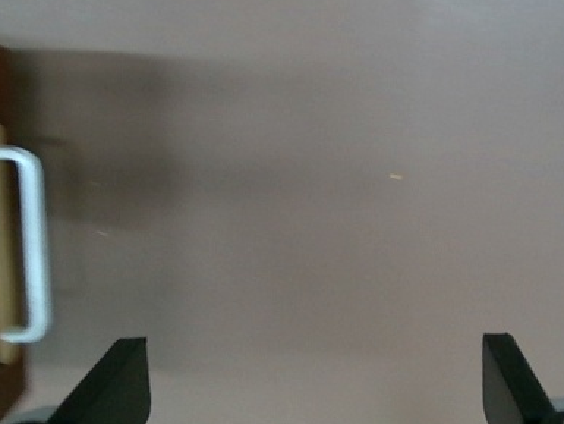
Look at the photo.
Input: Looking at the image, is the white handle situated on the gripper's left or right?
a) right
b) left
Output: b
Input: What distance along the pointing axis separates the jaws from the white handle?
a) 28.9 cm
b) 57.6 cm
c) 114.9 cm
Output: a
